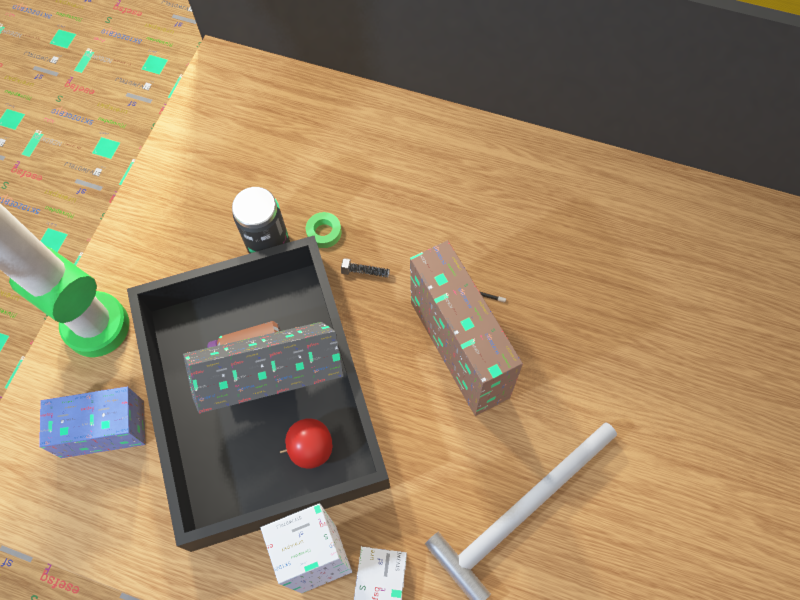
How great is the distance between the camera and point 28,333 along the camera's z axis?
6.950 ft

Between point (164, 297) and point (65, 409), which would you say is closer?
point (65, 409)

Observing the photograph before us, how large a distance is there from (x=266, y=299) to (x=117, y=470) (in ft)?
1.128

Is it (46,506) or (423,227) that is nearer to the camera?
(46,506)

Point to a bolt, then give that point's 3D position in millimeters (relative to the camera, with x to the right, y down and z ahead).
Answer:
(363, 269), at (-59, -50, 1298)

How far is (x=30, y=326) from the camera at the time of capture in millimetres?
2126

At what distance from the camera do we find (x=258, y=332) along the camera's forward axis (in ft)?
3.890

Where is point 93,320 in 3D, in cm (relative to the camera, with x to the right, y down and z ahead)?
(-46.4, 3.1, 120.9)

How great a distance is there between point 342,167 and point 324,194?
0.062m

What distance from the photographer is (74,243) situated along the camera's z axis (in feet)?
7.290

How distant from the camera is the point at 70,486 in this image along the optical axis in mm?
1187

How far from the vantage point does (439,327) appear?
116.4 cm

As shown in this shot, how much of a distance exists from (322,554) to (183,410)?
39.1 cm

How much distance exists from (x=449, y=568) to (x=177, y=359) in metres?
0.526

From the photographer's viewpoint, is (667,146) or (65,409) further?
(667,146)

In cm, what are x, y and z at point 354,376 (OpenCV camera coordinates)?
(-6.6, 11.2, 116.6)

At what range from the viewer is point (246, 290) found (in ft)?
4.277

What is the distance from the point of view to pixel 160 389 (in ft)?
3.919
